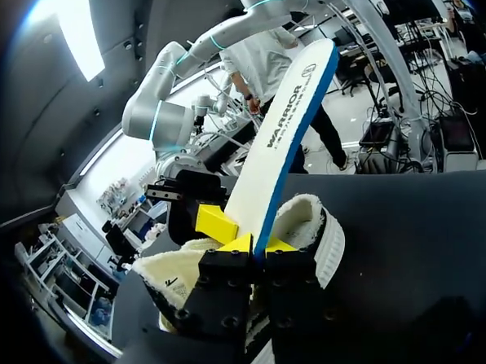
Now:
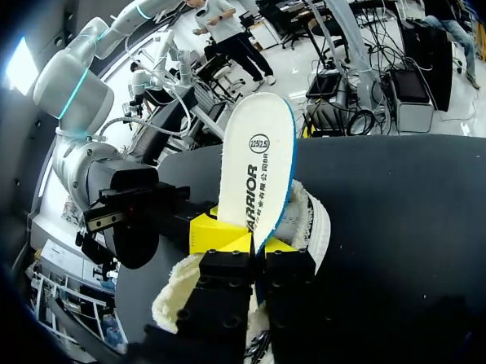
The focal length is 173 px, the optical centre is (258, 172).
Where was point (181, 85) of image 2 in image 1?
[242, 116]
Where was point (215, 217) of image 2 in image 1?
moved
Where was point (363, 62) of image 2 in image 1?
[414, 109]
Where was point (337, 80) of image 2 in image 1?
[390, 128]
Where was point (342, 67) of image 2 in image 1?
[396, 115]
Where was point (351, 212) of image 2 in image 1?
[375, 245]
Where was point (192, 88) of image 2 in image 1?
[251, 122]
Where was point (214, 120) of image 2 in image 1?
hidden
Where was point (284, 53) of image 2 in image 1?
[343, 99]
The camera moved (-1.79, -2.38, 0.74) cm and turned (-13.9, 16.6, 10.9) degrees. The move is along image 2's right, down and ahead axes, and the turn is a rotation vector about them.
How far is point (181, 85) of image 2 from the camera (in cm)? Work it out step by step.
Match in image 1: (242, 116)
Lens distortion: too large to triangulate
Depth ~ 158.4 cm
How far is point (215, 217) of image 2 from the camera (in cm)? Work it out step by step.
Match in image 1: it moved, so can't triangulate
Depth ~ 12.1 cm
